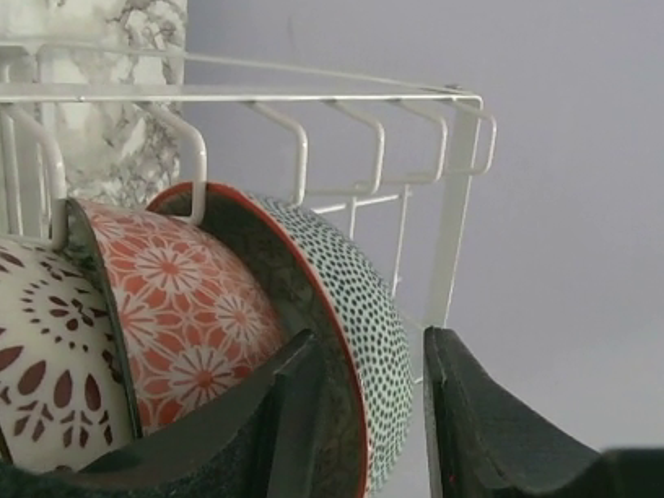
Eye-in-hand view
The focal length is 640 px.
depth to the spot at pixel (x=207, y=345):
5 inches
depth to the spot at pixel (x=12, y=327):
5 inches
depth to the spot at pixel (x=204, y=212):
7 inches
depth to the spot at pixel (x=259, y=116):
22 inches
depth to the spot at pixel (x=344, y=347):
6 inches
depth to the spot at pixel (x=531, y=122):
21 inches
